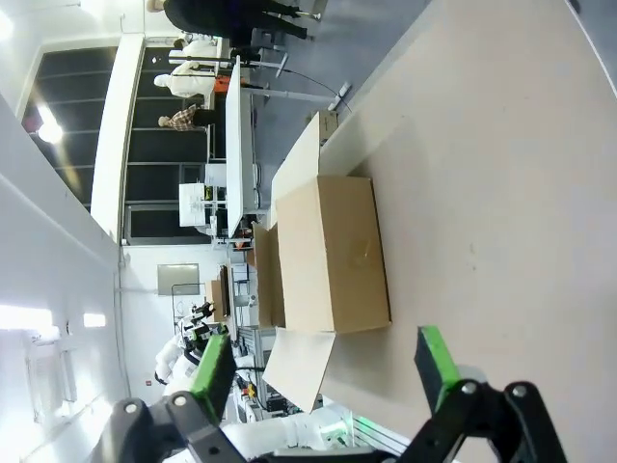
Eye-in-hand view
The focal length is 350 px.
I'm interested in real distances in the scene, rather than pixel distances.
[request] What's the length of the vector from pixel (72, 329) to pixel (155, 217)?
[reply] 288.7 cm
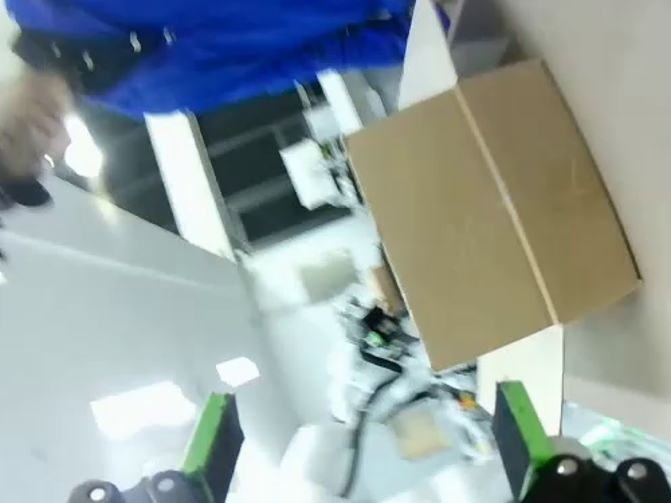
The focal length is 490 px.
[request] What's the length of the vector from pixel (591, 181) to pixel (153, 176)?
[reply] 572.7 cm
